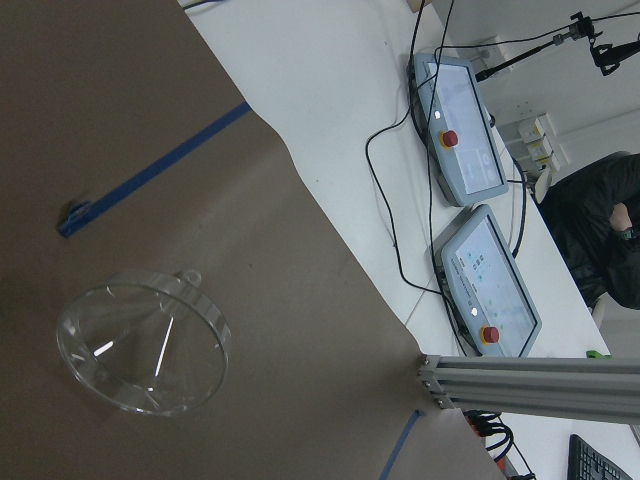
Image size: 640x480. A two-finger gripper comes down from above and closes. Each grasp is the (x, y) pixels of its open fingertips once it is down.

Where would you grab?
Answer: [[172, 332], [200, 278]]

